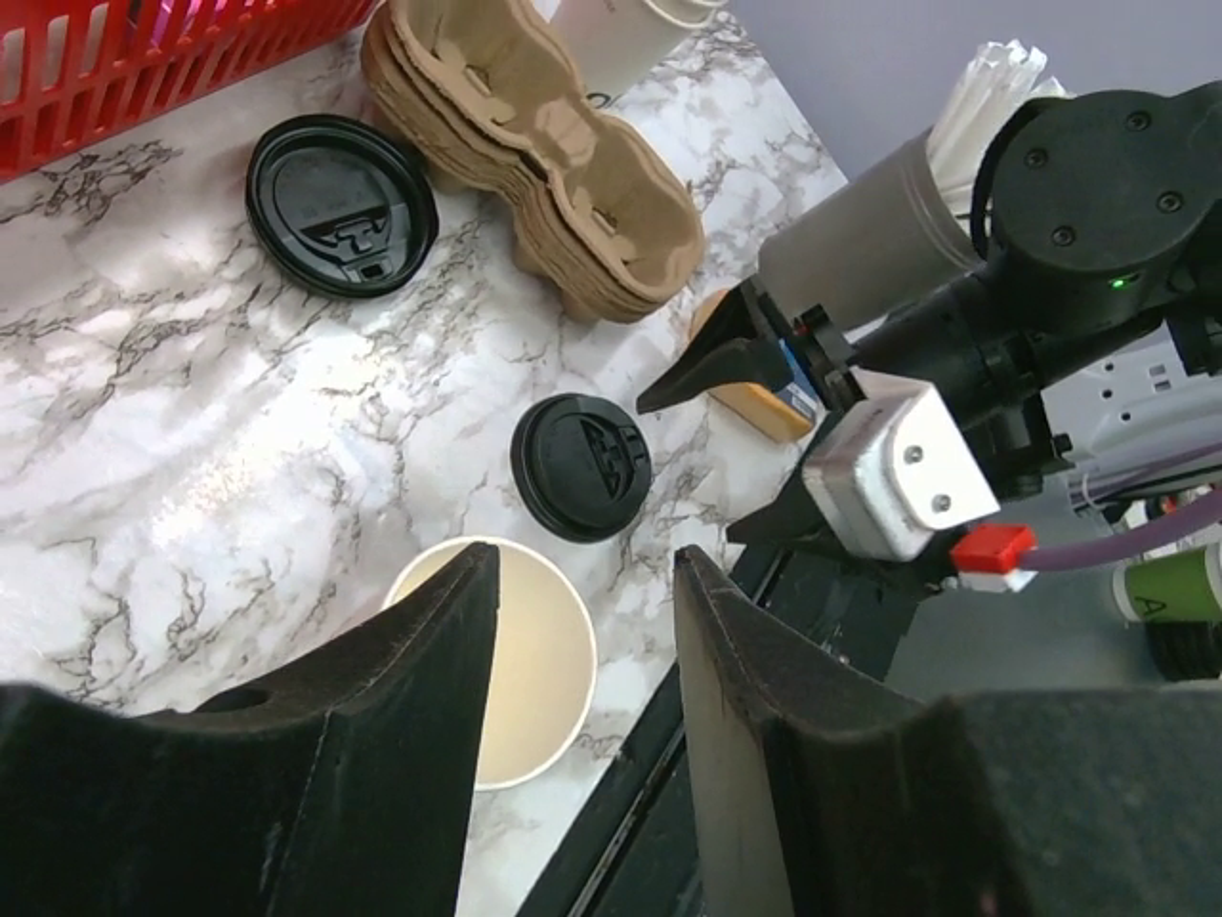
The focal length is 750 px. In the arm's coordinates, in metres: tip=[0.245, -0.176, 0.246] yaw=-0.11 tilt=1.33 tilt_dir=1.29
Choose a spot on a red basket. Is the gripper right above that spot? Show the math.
Red basket: pixel (90, 67)
Where the gripper would land: (299, 682)
Offset right in the picture: about -0.127 m
Offset up in the picture: about 0.204 m
Picture right, in the arm's axes = (cos(yaw), sin(yaw)) = (cos(-0.11), sin(-0.11)) = (0.994, -0.110)
Picture up, in the arm's axes = (-sin(yaw), cos(yaw)) = (0.110, 0.994)
Move = offset right * picture right + offset up * picture up = -0.127 * (0.994, -0.110) + 0.204 * (0.110, 0.994) = (-0.104, 0.217) m
New position = tip + move = (0.245, -0.176) + (-0.104, 0.217) = (0.141, 0.041) m
Distance to move = sqrt((-0.104)^2 + 0.217^2) = 0.241 m
Lined up (within 0.02 m)? 0.241 >= 0.02, so no
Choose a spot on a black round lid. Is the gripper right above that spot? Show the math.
Black round lid: pixel (340, 209)
Where the gripper would land: (299, 682)
Offset right in the picture: about -0.023 m (measured parallel to the ground, though from here the point appears right of the landing spot)
Offset up in the picture: about 0.230 m
Picture right, in the arm's axes = (cos(yaw), sin(yaw)) = (cos(-0.11), sin(-0.11)) = (0.994, -0.110)
Picture up, in the arm's axes = (-sin(yaw), cos(yaw)) = (0.110, 0.994)
Move = offset right * picture right + offset up * picture up = -0.023 * (0.994, -0.110) + 0.230 * (0.110, 0.994) = (0.002, 0.231) m
New position = tip + move = (0.245, -0.176) + (0.002, 0.231) = (0.247, 0.055) m
Distance to move = sqrt(0.002^2 + 0.231^2) = 0.231 m
Lined up (within 0.02 m)? 0.231 >= 0.02, so no
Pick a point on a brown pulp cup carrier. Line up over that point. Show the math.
Brown pulp cup carrier: pixel (482, 48)
Where the gripper would land: (299, 682)
Offset right in the picture: about 0.029 m
Offset up in the picture: about 0.349 m
Picture right, in the arm's axes = (cos(yaw), sin(yaw)) = (cos(-0.11), sin(-0.11)) = (0.994, -0.110)
Picture up, in the arm's axes = (-sin(yaw), cos(yaw)) = (0.110, 0.994)
Move = offset right * picture right + offset up * picture up = 0.029 * (0.994, -0.110) + 0.349 * (0.110, 0.994) = (0.067, 0.344) m
New position = tip + move = (0.245, -0.176) + (0.067, 0.344) = (0.312, 0.168) m
Distance to move = sqrt(0.067^2 + 0.344^2) = 0.350 m
Lined up before the move (within 0.02 m)? 0.350 >= 0.02, so no
